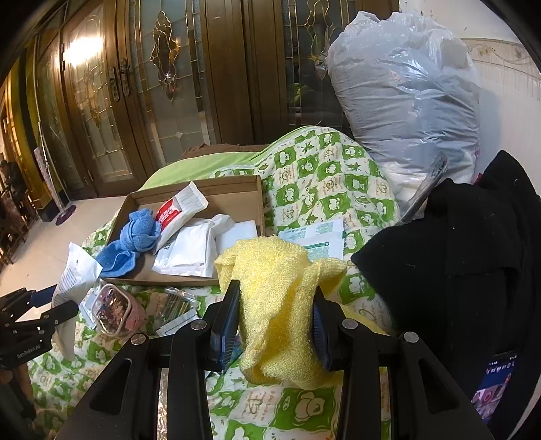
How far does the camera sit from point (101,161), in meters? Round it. 1.27 m
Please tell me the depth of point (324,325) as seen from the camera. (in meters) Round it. 0.08 m
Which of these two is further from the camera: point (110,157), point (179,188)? point (110,157)
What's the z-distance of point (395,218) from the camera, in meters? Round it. 0.30 m
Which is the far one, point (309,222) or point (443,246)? point (309,222)
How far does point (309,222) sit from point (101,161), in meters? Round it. 1.93 m
